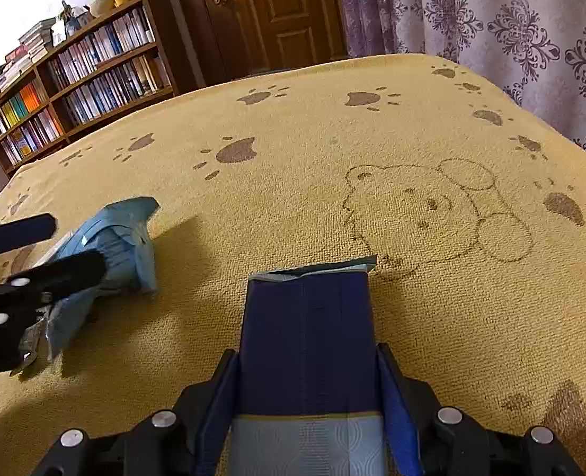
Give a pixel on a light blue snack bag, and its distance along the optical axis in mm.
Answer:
(117,247), 151 mm

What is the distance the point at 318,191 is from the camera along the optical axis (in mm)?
200

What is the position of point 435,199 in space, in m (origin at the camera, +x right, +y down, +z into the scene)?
(0.081, -0.024, 0.174)

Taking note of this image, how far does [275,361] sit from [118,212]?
0.415 feet

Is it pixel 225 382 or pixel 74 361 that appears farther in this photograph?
pixel 74 361

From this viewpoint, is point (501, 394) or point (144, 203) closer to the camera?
point (501, 394)

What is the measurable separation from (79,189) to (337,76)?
331 millimetres

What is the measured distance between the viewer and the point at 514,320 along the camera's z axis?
0.111m

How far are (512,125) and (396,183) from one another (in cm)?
14.7

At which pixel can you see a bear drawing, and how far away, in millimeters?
(435, 220), 162 millimeters

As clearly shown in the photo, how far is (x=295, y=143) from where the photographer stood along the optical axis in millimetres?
252

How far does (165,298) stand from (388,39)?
1.223m

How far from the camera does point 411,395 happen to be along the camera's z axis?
0.256 feet

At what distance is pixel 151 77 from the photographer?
1368mm

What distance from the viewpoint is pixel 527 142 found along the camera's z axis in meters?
0.203

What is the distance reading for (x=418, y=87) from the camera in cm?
30.8

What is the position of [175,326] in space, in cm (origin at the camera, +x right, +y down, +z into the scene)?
(-5.7, 4.2, 14.7)

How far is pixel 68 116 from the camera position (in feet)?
4.890

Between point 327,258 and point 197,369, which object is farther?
point 327,258
